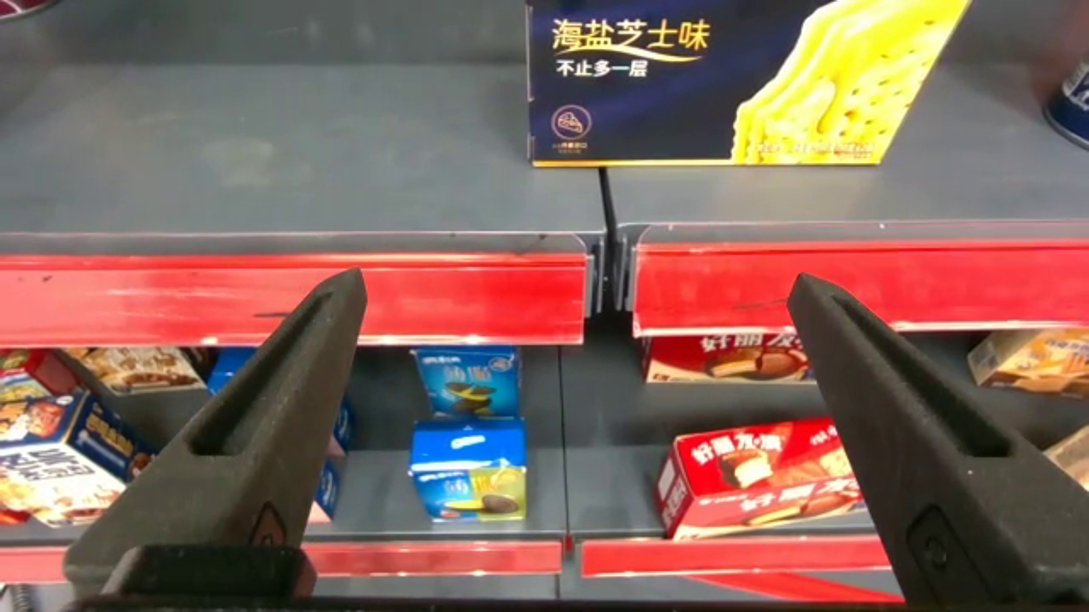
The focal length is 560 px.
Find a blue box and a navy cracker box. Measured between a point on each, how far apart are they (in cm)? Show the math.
Blue box: at (467, 470), depth ≈ 47.1 cm
Navy cracker box: at (686, 82), depth ≈ 22.0 cm
Gap across the image ≈ 25.9 cm
Depth gap = 47.1 - 22.0 = 25.1 cm
Total distance = √(gap across the image² + depth gap²) = √(25.9² + 25.1²) = 36.1 cm
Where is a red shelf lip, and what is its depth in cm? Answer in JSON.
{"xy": [448, 298], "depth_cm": 22.9}
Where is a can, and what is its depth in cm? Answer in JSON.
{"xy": [1067, 107], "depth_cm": 25.9}
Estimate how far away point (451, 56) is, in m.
0.317
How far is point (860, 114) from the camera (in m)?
0.228
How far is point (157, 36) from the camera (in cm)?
33.9
